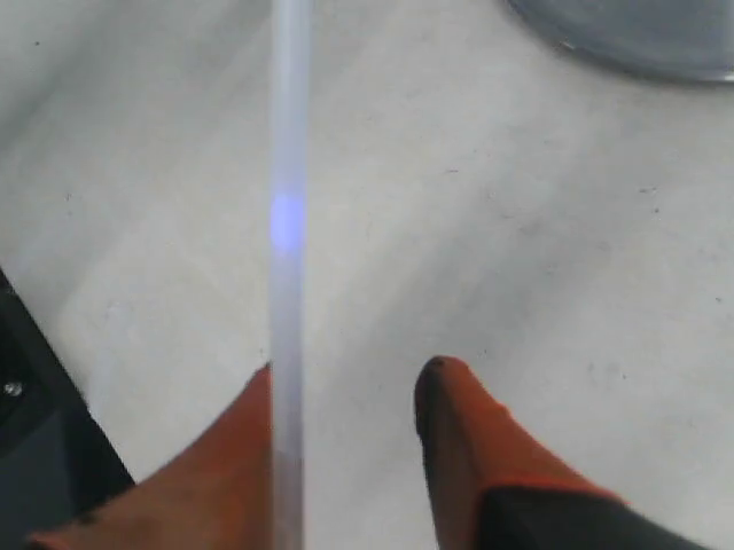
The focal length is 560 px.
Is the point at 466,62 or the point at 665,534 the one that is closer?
the point at 665,534

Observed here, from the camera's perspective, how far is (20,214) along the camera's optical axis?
408 millimetres

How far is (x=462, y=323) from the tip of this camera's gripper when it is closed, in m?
0.145

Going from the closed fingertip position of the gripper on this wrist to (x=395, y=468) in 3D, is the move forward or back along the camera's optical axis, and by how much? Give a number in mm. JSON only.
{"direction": "forward", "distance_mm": 130}

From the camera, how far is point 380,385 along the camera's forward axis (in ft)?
0.867

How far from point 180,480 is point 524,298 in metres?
0.202

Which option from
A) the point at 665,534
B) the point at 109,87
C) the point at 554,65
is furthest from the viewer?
the point at 109,87

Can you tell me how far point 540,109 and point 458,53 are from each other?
2.35 inches

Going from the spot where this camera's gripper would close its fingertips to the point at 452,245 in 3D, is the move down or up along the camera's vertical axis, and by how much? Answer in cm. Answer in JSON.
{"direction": "up", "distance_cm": 3.4}

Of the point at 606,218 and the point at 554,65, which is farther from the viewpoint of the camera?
the point at 554,65

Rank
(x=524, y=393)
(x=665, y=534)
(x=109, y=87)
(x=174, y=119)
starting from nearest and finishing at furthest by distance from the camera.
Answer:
(x=665, y=534), (x=524, y=393), (x=174, y=119), (x=109, y=87)

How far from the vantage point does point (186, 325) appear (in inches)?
12.56

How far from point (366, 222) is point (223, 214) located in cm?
9.4

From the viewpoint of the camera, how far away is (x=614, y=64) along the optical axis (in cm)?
26.4

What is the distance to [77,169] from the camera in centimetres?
40.1

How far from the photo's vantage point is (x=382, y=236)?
0.289 meters

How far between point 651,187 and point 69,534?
248 millimetres

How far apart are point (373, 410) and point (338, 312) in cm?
5.2

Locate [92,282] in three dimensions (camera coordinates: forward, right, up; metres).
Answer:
(0.359, -0.172, -0.020)

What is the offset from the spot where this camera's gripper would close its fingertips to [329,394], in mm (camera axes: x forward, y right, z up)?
(152, -17, -37)

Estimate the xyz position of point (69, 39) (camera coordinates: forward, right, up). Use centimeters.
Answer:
(45.7, -23.7, 17.0)

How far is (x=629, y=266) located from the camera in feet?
0.783

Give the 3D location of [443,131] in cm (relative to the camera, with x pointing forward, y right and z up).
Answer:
(29.5, 4.1, 6.3)

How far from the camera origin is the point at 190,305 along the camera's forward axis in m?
0.323

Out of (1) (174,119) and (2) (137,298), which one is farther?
(1) (174,119)

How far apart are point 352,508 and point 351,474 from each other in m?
0.014

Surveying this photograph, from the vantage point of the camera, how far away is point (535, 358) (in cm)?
24.1
